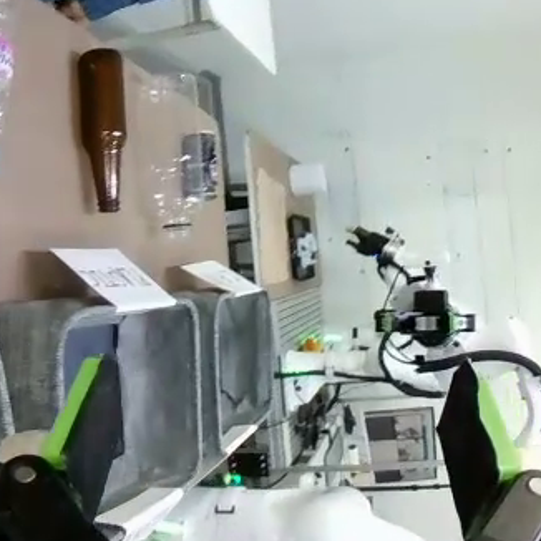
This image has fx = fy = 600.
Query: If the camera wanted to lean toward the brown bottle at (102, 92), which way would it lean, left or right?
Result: left
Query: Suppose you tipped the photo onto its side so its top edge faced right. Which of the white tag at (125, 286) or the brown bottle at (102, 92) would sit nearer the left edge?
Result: the white tag
